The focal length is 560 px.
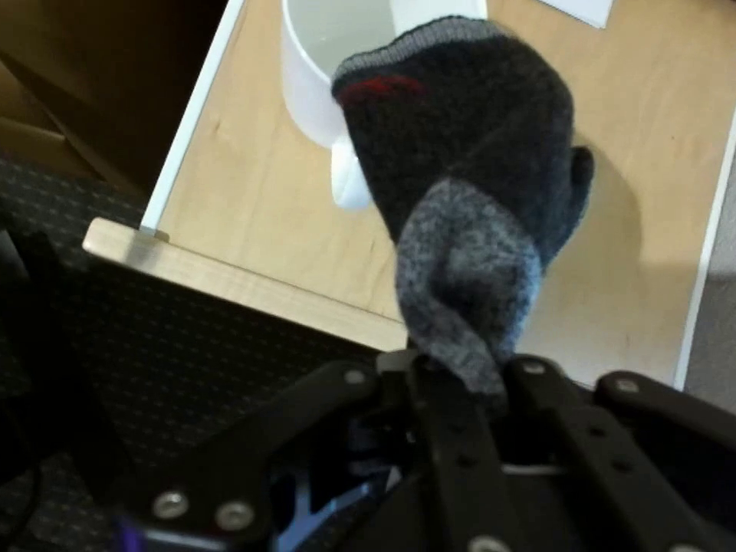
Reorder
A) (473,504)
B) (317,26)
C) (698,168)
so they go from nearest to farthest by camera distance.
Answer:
1. (473,504)
2. (317,26)
3. (698,168)

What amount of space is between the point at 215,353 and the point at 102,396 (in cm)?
19.7

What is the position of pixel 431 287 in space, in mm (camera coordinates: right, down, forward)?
(14, 2, 125)

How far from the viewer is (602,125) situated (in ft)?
1.267

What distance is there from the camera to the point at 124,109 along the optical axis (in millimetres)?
544

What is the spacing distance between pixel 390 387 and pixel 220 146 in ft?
0.803

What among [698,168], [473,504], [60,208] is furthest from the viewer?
[60,208]

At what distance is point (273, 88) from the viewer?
13.33 inches

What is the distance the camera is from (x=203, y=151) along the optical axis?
12.90 inches

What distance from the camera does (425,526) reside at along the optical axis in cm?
8.2

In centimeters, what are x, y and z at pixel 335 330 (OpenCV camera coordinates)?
(-2.0, 3.3, 33.4)

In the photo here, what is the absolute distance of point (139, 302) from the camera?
3.190ft

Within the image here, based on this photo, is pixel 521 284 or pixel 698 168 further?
pixel 698 168

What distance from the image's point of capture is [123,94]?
520mm

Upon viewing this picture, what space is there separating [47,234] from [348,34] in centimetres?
83.6

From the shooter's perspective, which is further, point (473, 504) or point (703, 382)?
point (703, 382)

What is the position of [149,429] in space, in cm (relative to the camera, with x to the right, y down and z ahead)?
(-37.5, 26.4, 96.0)

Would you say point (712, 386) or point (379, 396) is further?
point (712, 386)

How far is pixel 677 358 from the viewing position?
1.259 ft

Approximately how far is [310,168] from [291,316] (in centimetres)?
9.0

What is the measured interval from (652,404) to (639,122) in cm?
33.3

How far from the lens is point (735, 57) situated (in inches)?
16.33

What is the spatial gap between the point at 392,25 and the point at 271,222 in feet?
0.422
